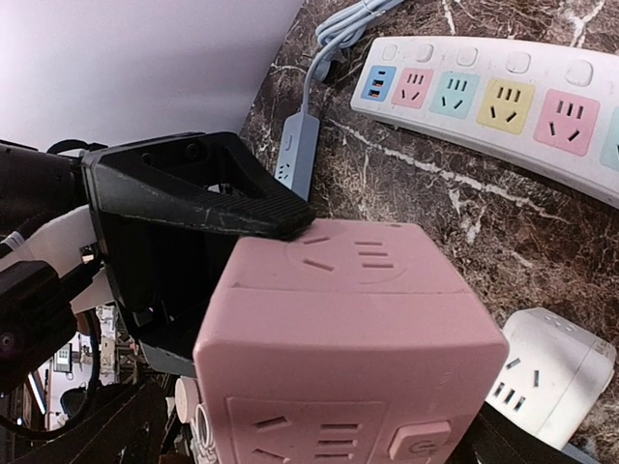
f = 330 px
From this vantage point, how far off is the spot at pixel x=241, y=60? Reply in plain English.
That's 54.1 cm.

From this vantage point, how far off is the spot at pixel x=152, y=168? Reply in plain English.
That's 10.2 cm.

From this vantage point, how far off is the spot at pixel x=44, y=188? Reply in plain English.
That's 15.3 cm.

From this vantage point, how far off is the spot at pixel x=338, y=244? Reply in plain English.
That's 8.5 cm.

From this vantage point, how far off is the spot at pixel x=503, y=229? Reply in plain English.
That's 18.8 cm.

From this vantage point, how far off is the spot at pixel x=513, y=163? Reply in plain English.
That's 17.9 cm.

What's the camera depth reading for the spot at pixel x=472, y=216? Reply in plain English.
The depth is 20.8 cm.

What is the true 3D distance from the spot at pixel x=44, y=188 to the spot at pixel x=472, y=216? Reply in plain English.
27.4 cm or so.

